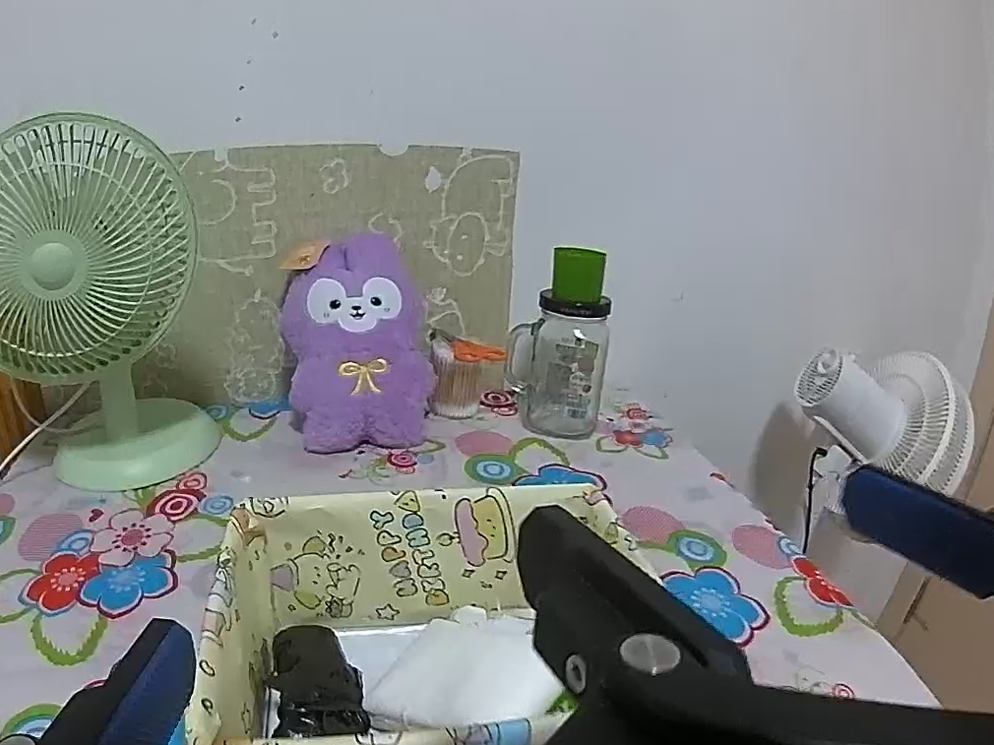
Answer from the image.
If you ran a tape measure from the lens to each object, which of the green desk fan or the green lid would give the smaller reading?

the green desk fan

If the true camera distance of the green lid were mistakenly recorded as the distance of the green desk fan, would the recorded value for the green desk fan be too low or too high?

too high

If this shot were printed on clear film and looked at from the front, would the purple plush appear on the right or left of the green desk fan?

right

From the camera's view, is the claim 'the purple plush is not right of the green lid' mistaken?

no

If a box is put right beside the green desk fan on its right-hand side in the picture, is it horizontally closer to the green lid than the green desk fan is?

yes

